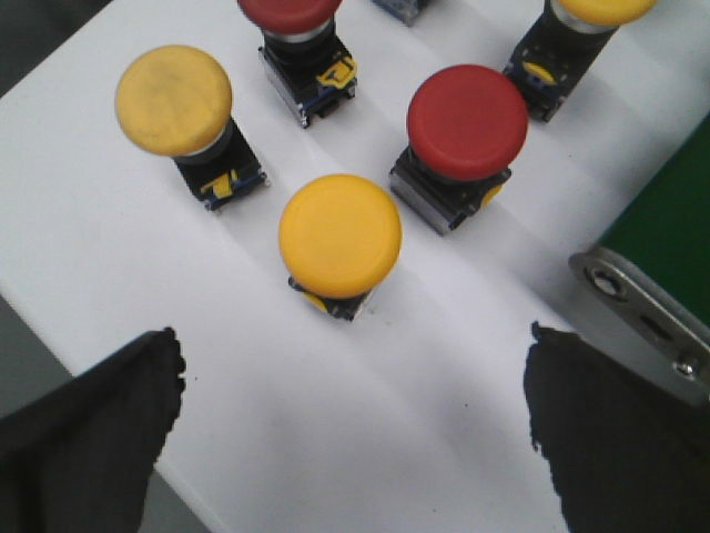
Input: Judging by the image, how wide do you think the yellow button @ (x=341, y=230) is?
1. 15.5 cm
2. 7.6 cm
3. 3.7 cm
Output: 3. 3.7 cm
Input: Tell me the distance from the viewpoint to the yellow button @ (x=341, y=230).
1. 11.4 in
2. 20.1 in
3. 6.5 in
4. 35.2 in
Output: 3. 6.5 in
